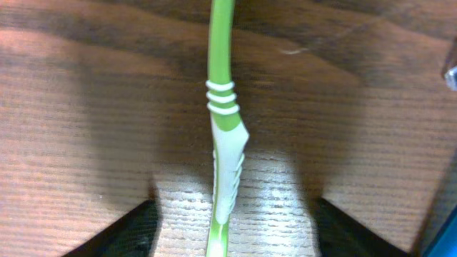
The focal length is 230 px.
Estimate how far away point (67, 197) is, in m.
0.095
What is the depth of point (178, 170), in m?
0.090
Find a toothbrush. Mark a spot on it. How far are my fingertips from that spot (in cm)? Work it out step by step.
Where the fingertips would meet: at (227, 210), depth: about 9.5 cm
Toothbrush: at (230, 135), depth: about 7.2 cm
Forward = object depth - fingertip depth = 7.2 - 9.5 = -2.3 cm
Right of the fingertips: about 0.1 cm
Down from the fingertips: about -3.2 cm
Straight-line distance = sqrt(forward^2 + right^2 + down^2) = sqrt((-2.3)^2 + 0.1^2 + (-3.2)^2) = 3.9 cm
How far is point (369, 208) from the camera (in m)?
0.097
